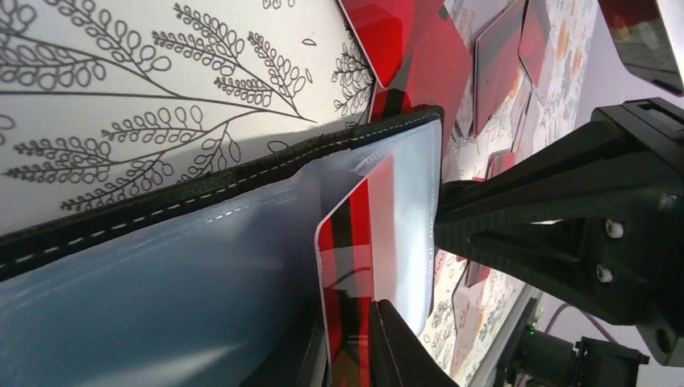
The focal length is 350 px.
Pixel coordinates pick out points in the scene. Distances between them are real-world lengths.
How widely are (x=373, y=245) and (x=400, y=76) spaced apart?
0.06 metres

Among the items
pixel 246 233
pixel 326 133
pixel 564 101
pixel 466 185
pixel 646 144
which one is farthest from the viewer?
pixel 564 101

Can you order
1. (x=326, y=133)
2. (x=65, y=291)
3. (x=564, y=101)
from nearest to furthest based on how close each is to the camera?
(x=65, y=291) < (x=326, y=133) < (x=564, y=101)

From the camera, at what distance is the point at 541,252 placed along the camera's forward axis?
150 mm

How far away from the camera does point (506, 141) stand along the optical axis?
26.1 centimetres

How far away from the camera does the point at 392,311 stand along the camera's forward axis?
0.269 feet

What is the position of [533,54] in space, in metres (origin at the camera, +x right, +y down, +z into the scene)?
(0.149, -0.108, 0.272)

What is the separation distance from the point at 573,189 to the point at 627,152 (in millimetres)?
34

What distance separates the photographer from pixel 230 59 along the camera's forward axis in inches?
2.81

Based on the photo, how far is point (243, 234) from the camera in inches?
3.02

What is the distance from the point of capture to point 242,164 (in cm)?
7.8

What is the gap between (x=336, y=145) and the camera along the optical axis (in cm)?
9.7

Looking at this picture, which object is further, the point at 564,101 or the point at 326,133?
the point at 564,101

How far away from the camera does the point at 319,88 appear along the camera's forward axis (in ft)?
0.31

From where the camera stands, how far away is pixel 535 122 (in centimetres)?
32.8

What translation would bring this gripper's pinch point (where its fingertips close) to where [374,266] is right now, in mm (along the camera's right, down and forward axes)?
(8, -10, 19)

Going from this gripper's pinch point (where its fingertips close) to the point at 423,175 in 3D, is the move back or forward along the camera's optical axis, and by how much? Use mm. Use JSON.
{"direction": "forward", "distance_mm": 39}

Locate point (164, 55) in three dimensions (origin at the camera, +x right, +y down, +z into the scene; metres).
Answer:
(-0.032, -0.024, 0.061)

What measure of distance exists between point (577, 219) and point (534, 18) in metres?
0.17

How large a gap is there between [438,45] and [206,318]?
12.5cm

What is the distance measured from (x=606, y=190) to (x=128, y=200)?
0.13 metres

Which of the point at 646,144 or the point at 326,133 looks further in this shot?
the point at 646,144

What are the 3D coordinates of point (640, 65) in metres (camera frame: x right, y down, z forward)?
(0.111, -0.047, 0.129)

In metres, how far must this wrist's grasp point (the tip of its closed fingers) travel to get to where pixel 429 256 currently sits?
0.07

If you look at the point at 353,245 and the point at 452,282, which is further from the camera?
the point at 452,282

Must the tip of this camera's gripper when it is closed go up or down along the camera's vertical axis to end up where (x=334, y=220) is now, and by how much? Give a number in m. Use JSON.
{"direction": "up", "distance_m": 0.028}

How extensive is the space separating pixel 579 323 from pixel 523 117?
2.087 ft
